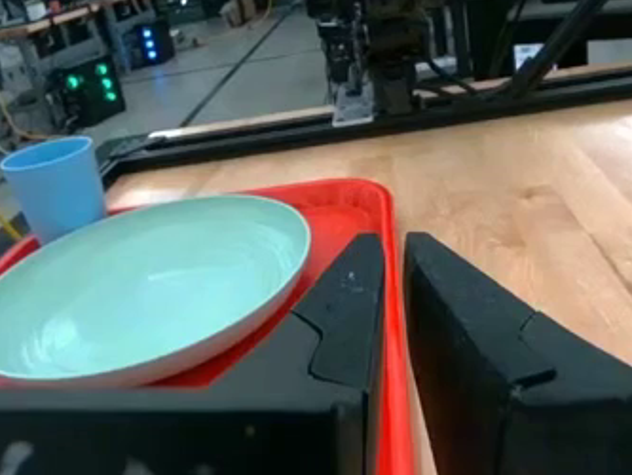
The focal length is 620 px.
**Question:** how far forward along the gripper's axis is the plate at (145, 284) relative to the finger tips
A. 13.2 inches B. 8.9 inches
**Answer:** A

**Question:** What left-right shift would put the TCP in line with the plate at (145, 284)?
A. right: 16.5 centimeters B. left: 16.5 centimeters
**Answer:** B

